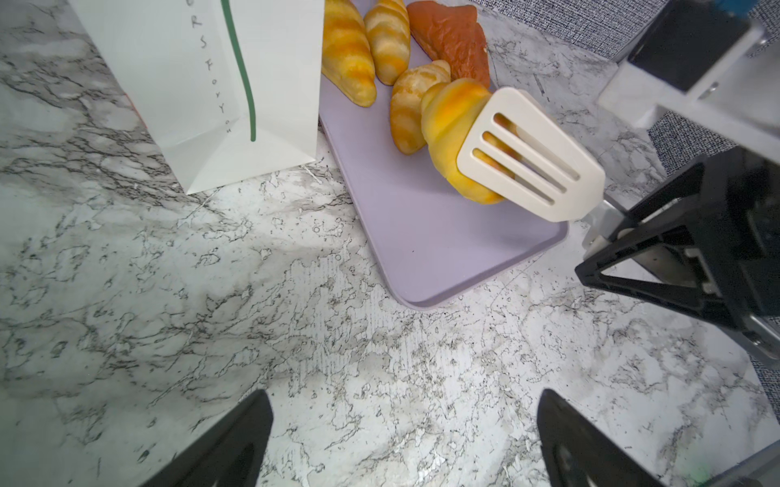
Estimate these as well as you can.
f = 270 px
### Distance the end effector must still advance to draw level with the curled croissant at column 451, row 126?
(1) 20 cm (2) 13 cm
(2) 13 cm

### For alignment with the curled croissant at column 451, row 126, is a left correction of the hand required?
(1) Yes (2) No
(2) No

